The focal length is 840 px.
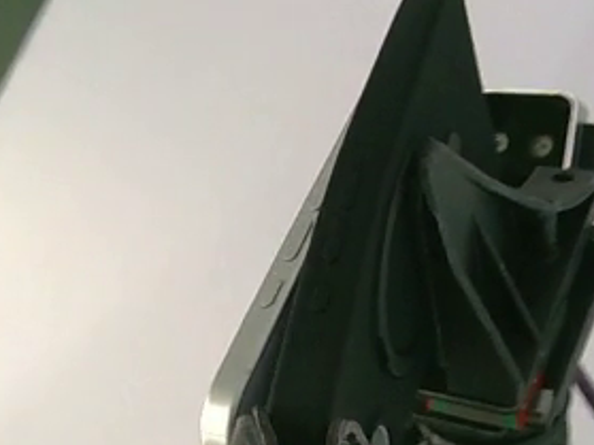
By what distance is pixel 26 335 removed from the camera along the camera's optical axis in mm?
840

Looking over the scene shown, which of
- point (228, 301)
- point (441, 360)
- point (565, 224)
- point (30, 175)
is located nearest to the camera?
point (441, 360)

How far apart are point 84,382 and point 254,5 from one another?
40.1cm

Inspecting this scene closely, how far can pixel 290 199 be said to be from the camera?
792mm

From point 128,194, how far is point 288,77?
0.19m

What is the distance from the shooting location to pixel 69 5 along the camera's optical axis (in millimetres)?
873

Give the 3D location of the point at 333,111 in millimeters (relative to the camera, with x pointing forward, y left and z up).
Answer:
(796, -34, 100)

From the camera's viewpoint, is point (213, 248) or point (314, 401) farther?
point (213, 248)

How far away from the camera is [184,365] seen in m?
0.80

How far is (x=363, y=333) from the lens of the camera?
0.600 feet

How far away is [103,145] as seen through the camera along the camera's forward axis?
84.4 centimetres

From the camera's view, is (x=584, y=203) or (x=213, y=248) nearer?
(x=584, y=203)

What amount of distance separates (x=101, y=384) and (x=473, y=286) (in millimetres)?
643

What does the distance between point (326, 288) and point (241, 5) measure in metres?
0.69

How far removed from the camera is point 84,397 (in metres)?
0.82

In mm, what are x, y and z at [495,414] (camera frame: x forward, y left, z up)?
(248, -61, -58)

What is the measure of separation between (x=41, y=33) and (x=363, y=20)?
0.33m

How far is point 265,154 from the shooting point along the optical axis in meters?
0.80

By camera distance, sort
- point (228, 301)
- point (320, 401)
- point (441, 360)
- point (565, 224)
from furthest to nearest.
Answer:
point (228, 301) > point (565, 224) > point (441, 360) > point (320, 401)

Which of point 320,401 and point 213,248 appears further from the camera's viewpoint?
point 213,248

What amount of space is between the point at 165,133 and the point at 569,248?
1.971ft

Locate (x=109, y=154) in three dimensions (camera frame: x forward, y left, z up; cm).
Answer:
(84.1, 18.4, 6.5)

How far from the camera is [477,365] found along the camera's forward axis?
233mm
